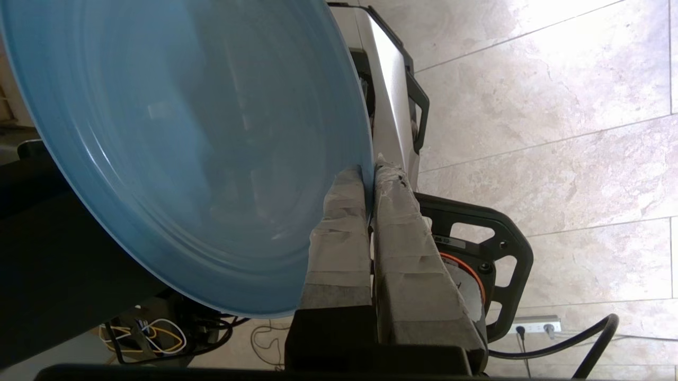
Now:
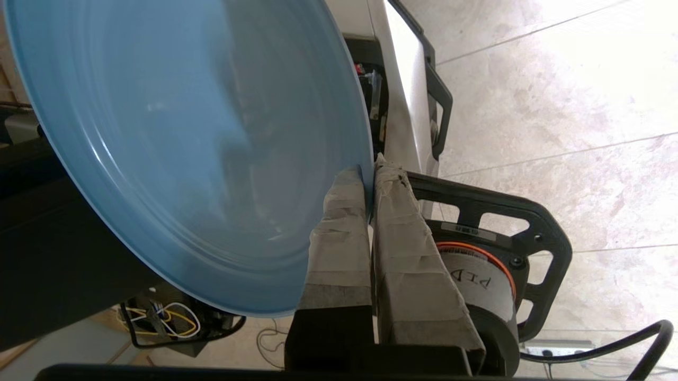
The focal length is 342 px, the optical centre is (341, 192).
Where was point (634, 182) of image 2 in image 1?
[583, 171]
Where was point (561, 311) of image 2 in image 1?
[530, 289]
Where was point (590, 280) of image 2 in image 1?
[553, 260]
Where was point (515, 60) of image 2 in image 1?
[480, 68]
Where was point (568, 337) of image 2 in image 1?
[537, 313]
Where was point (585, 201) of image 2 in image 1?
[545, 189]
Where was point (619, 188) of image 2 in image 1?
[572, 176]
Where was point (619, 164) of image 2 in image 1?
[571, 155]
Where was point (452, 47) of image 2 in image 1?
[427, 58]
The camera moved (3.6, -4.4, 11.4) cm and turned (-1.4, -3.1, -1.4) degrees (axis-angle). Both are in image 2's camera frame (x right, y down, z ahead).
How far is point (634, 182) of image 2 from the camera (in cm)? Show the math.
In image 1: (583, 171)
Lens distortion: small
Without the rotation = (583, 171) rotated by (1.4, 3.1, 1.4) degrees = (613, 168)
Disparity in x = 613 - 634 = -21 px
Pixels from centre = 613 - 341 = 272 px
Depth = (focal length * move right - pixels from centre * move ahead) / disparity = (342 * 3.6 - 272 * 11.4) / (-21) = (1231.2 - 3100.8) / (-21) = -1869.6 / (-21) = 89.0 cm
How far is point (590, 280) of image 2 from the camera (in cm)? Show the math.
In image 1: (553, 260)
Lens distortion: small
Without the rotation = (553, 260) rotated by (1.4, 3.1, 1.4) degrees = (577, 259)
Disparity in y = 259 - 280 = -21 px
Pixels from centre = 259 - 192 = 67 px
Depth = (focal length * move down - pixels from centre * move ahead) / disparity = (342 * (-4.4) - 67 * 11.4) / (-21) = (-1504.8 - 763.8) / (-21) = -2268.6 / (-21) = 108.0 cm
